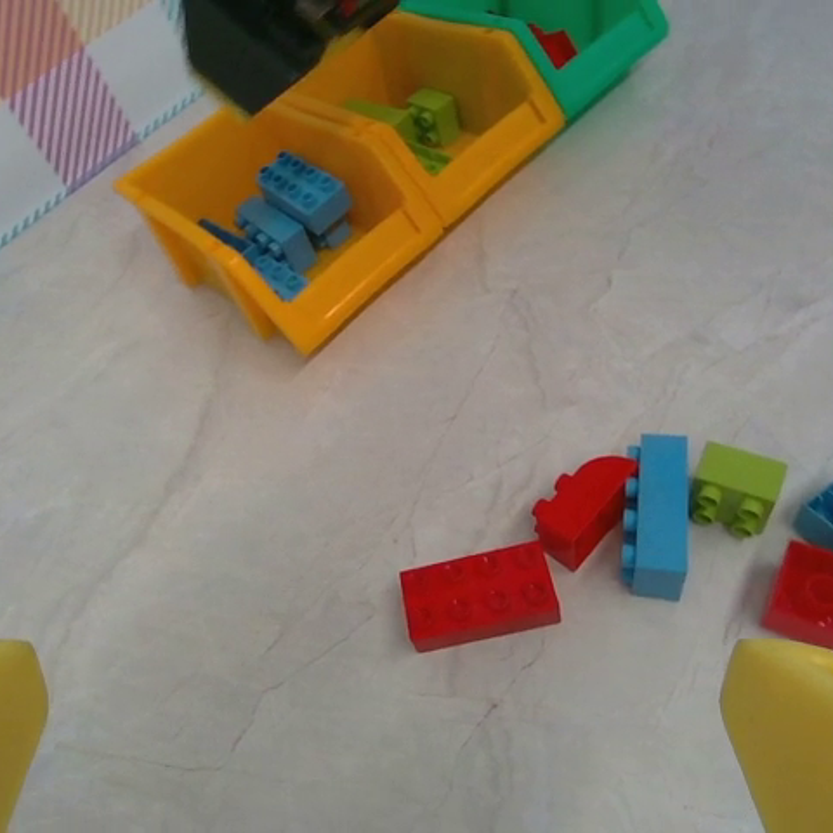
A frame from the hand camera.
If x increases rightward in the image, is the image x of the square red brick at column 825, row 590 minus the image x of the long blue brick at column 655, row 524 positive or negative?
Options: positive | negative
positive
Suppose the long blue brick at column 655, row 524 is to be moved into the square red brick at column 825, row 590's column of the photo. Is the needed shift toward the left?
Options: no | yes
no
